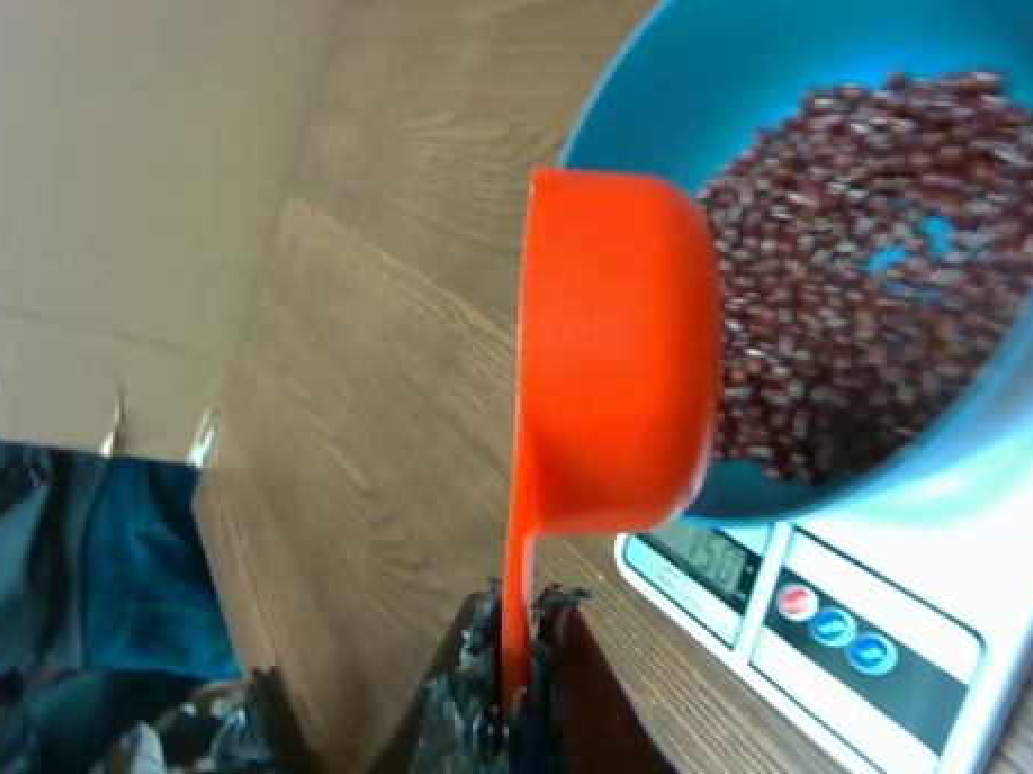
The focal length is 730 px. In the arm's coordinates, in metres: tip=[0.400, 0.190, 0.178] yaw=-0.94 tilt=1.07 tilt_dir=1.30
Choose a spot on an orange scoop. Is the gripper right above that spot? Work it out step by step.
Orange scoop: at (617, 394)
Spot straight below the gripper: (996, 626)
Gap right in the picture ≈ 0.010 m (measured parallel to the ground, though from here the point appears left of the landing spot)
Gap up in the picture ≈ 0.031 m
Picture right, in the arm's axes = (cos(yaw), sin(yaw)) = (cos(-0.94), sin(-0.94)) = (0.590, -0.808)
Picture up, in the arm's axes = (-sin(yaw), cos(yaw)) = (0.808, 0.590)
Move = gap right · picture right + gap up · picture up = 0.010 · (0.590, -0.808) + 0.031 · (0.808, 0.590) = (0.031, 0.010) m
Goal = tip + move = (0.400, 0.190) + (0.031, 0.010) = (0.431, 0.200) m
Length of the move = √(0.031² + 0.010²) = 0.033 m
Lined up (within 0.02 m)? 0.033 ≥ 0.02, so no
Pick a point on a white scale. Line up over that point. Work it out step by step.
White scale: at (872, 606)
Spot straight below the gripper: (996, 626)
Gap right in the picture ≈ -0.035 m
Gap up in the picture ≈ 0.006 m
Picture right, in the arm's axes = (cos(yaw), sin(yaw)) = (cos(-0.94), sin(-0.94)) = (0.590, -0.808)
Picture up, in the arm's axes = (-sin(yaw), cos(yaw)) = (0.808, 0.590)
Move = gap right · picture right + gap up · picture up = -0.035 · (0.590, -0.808) + 0.006 · (0.808, 0.590) = (-0.016, 0.032) m
Goal = tip + move = (0.400, 0.190) + (-0.016, 0.032) = (0.384, 0.222) m
Length of the move = √((-0.016)² + 0.032²) = 0.036 m
Lined up to begin with (within 0.02 m)? 0.036 ≥ 0.02, so no
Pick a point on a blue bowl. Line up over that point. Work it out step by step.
Blue bowl: at (766, 30)
Spot straight below the gripper: (996, 626)
Gap right in the picture ≈ -0.017 m
Gap up in the picture ≈ 0.181 m
Picture right, in the arm's axes = (cos(yaw), sin(yaw)) = (cos(-0.94), sin(-0.94)) = (0.590, -0.808)
Picture up, in the arm's axes = (-sin(yaw), cos(yaw)) = (0.808, 0.590)
Move = gap right · picture right + gap up · picture up = -0.017 · (0.590, -0.808) + 0.181 · (0.808, 0.590) = (0.136, 0.121) m
Goal = tip + move = (0.400, 0.190) + (0.136, 0.121) = (0.536, 0.311) m
Length of the move = √(0.136² + 0.121²) = 0.182 m
Lined up to begin with (within 0.02 m)? 0.182 ≥ 0.02, so no
